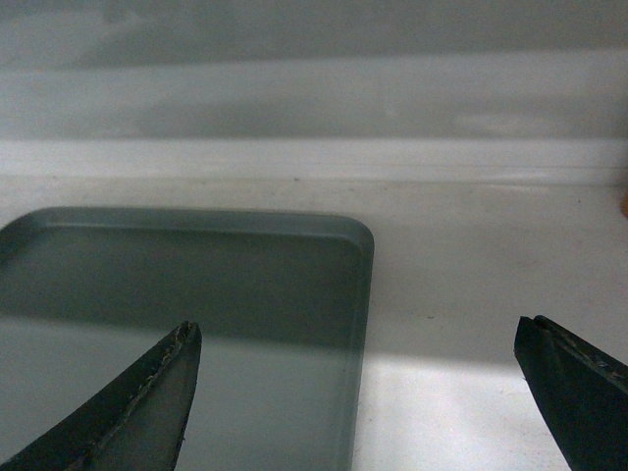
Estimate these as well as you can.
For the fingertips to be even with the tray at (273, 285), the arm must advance 16.8 cm.
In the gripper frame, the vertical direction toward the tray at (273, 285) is down.
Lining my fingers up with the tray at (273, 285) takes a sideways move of 5.0 cm to the left.
